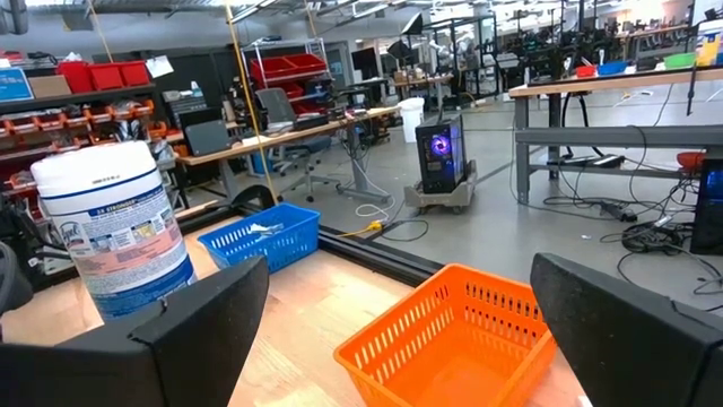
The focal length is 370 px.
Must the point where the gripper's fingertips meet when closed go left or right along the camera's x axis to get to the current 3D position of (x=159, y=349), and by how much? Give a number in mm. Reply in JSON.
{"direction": "left", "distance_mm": 45}

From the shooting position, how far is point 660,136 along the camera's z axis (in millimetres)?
1756

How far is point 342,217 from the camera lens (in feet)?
9.181

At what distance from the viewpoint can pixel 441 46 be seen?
4373mm

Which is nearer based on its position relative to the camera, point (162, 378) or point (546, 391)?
point (162, 378)

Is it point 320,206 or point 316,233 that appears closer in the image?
point 316,233

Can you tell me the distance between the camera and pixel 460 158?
8.366 ft

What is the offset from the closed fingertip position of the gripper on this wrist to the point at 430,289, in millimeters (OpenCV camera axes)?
(49, 57, 216)

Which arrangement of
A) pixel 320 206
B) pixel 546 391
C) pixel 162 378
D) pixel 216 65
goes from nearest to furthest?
pixel 162 378, pixel 546 391, pixel 320 206, pixel 216 65

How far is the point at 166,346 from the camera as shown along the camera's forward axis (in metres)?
0.062

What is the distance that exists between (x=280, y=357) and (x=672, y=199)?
8.630ft

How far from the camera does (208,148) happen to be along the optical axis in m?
1.965

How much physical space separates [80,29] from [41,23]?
286 mm

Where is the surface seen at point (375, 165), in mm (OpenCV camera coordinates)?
(124, -430, 3965)

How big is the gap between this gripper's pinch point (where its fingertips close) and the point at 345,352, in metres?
0.186

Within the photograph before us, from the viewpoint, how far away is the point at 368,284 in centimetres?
44.5

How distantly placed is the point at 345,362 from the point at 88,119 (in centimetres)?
211.4

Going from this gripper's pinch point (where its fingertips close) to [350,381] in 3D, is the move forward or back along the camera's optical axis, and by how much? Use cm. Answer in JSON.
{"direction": "forward", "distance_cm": 19.6}

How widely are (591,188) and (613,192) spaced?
15.0cm

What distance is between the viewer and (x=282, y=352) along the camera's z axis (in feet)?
1.162

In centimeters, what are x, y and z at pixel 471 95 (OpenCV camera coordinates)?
(131.2, -134.0, 444.6)

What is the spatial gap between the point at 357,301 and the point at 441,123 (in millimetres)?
2095

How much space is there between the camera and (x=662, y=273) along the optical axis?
5.078ft

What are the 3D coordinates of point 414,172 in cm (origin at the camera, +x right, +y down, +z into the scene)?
(48.4, -31.9, 354.7)

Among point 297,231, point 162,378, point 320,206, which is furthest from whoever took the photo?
point 320,206

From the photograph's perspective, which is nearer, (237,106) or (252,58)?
(237,106)

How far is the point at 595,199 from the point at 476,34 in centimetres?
271.1
